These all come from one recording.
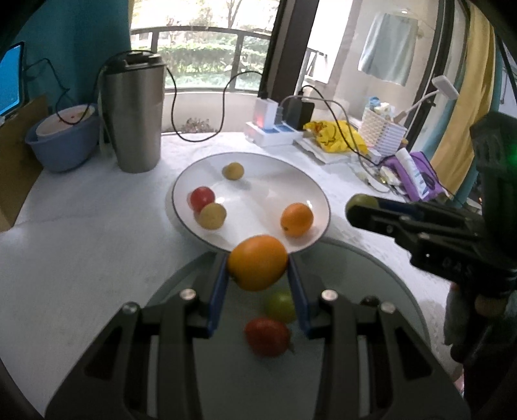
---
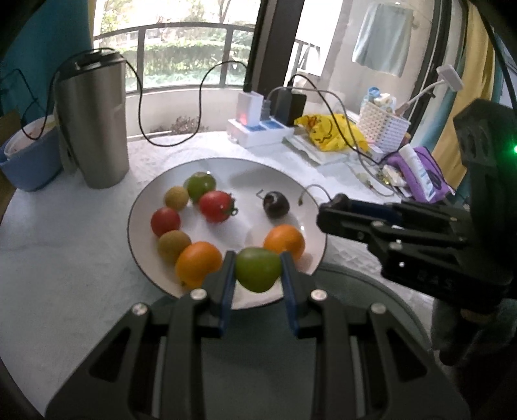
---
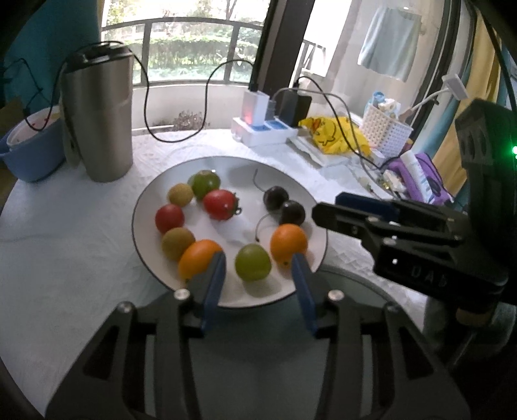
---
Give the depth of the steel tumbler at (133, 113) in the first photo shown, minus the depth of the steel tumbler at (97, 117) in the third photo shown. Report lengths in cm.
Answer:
4.7 centimetres.
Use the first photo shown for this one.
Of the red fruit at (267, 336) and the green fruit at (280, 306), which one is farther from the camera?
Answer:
The green fruit.
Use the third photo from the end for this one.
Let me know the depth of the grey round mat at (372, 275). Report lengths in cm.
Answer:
~19.8 centimetres.
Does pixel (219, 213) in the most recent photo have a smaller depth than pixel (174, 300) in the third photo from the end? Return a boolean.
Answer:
False
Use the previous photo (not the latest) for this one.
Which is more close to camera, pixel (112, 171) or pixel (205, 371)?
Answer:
Pixel (205, 371).
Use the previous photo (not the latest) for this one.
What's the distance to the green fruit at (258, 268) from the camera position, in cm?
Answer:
~10.5 centimetres.
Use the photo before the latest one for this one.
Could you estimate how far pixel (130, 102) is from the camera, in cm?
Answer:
~124.5 centimetres.
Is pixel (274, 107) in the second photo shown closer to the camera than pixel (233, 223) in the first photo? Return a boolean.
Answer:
False
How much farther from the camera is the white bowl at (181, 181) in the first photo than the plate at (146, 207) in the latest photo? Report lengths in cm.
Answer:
5.1 centimetres.
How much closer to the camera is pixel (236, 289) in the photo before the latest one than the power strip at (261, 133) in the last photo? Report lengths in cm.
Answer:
17.0 centimetres.
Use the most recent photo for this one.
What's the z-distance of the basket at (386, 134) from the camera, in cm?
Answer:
~33.9 centimetres.
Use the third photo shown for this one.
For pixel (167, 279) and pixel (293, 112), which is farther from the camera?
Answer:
Pixel (293, 112).
